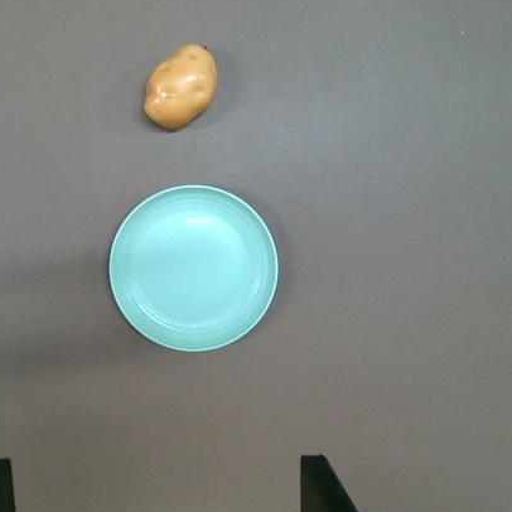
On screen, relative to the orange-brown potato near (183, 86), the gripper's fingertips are lower.
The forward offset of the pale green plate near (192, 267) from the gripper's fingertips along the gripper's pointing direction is 43.6cm.
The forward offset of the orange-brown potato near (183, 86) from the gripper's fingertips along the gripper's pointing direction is 38.1cm.
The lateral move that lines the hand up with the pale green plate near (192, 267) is 0.7cm right.
